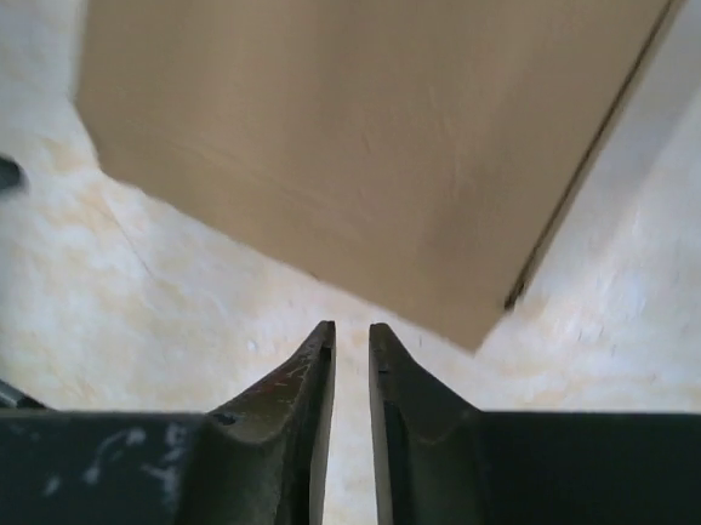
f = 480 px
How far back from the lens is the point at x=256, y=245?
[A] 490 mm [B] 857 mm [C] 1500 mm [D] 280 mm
D
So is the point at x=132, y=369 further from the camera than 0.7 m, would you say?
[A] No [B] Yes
A
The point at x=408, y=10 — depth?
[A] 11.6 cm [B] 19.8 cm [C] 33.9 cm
B
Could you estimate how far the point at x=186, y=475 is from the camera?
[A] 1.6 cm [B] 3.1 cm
B
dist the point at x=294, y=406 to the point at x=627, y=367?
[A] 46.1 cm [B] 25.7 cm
B
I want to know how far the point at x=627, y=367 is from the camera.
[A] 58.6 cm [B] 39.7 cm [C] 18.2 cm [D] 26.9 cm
D
